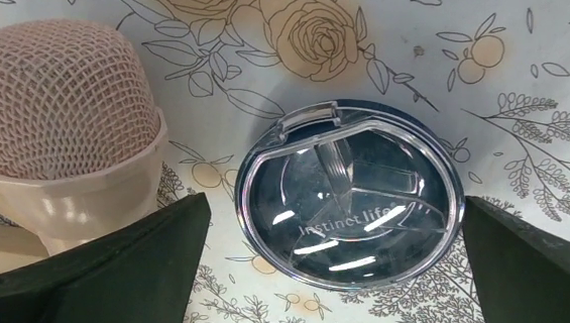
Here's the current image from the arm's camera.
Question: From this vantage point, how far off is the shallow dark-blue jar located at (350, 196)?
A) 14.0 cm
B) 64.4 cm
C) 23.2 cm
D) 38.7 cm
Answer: A) 14.0 cm

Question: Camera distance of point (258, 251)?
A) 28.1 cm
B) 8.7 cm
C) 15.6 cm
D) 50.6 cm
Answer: C) 15.6 cm

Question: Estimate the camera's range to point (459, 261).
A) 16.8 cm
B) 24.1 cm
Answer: A) 16.8 cm

